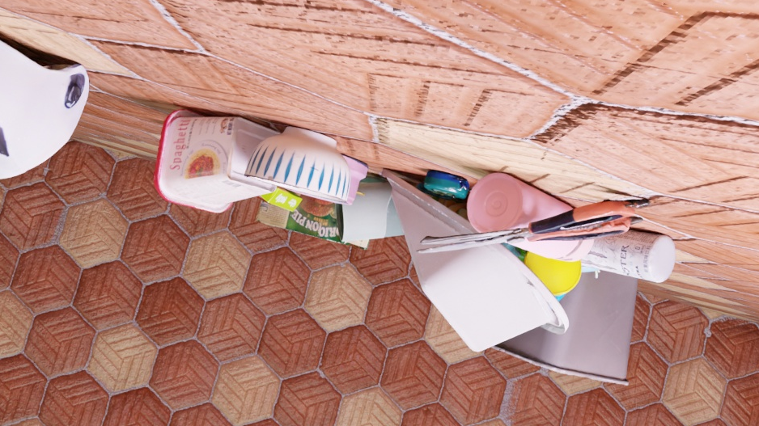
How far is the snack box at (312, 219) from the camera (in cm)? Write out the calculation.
Endpoints: (257, 213), (368, 241)
Real span ≈ 19.8 cm
Span in the image = √((368 − 257)² + (241 − 213)²) = 114 px
Focal length ≈ 740 px
Depth = focal length × real span / span in the image = 740 × 19.8 / 114 = 128.5 cm
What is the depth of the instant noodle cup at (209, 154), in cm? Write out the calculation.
Endpoints: (156, 186), (275, 186)
Real span ≈ 14.3 cm
Span in the image = 275 − 156 = 119 px
Depth = focal length × real span / span in the image = 740 × 14.3 / 119 = 88.9 cm
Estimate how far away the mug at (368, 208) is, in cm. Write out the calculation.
Endpoints: (371, 174), (371, 239)
Real span ≈ 9.7 cm
Span in the image = 239 − 174 = 65 px
Depth = focal length × real span / span in the image = 740 × 9.7 / 65 = 110.4 cm
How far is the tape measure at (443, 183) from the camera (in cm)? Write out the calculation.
Endpoints: (424, 179), (469, 192)
Real span ≈ 5.5 cm
Span in the image = √((469 − 424)² + (192 − 179)²) = 47 px
Depth = focal length × real span / span in the image = 740 × 5.5 / 47 = 86.6 cm
